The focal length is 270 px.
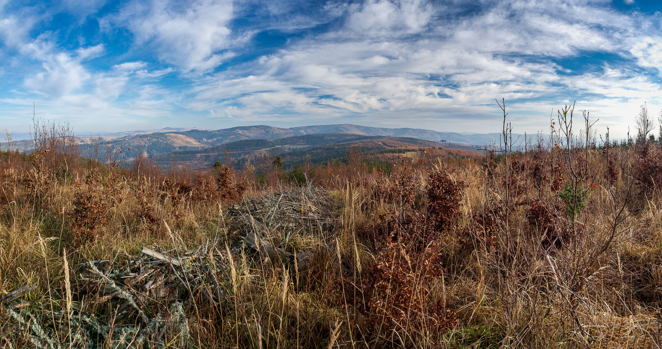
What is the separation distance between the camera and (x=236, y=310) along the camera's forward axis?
6.70 ft

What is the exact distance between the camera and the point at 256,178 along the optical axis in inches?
585

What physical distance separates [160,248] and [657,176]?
881 centimetres

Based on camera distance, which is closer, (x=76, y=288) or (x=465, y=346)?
(x=465, y=346)

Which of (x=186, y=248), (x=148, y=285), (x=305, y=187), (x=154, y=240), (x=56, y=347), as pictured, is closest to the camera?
(x=56, y=347)

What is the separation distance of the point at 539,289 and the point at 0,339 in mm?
4192

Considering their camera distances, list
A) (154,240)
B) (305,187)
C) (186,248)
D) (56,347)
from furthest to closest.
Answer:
(305,187) → (154,240) → (186,248) → (56,347)

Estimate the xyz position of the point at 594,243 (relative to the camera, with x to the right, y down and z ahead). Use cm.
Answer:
(222, 58, 228)

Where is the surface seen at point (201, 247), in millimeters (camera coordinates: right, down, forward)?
(-1526, 864, 3193)

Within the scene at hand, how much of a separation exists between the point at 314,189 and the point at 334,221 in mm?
2040

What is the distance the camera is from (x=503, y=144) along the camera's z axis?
292cm

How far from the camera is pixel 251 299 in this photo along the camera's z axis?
2.14 metres

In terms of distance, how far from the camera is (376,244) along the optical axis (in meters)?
3.07

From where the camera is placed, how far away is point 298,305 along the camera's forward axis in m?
2.21

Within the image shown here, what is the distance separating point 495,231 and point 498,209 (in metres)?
0.31

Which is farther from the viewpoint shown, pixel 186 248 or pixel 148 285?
pixel 186 248

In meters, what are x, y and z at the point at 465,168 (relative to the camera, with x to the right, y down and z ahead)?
(4.23, -0.19, 8.52)

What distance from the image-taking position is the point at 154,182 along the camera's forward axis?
657 centimetres

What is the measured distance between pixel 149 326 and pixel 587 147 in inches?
135

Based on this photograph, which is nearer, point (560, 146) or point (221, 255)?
point (221, 255)

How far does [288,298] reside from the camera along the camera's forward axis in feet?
7.60

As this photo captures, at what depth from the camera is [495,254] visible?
2.98 metres

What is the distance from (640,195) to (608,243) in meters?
5.95
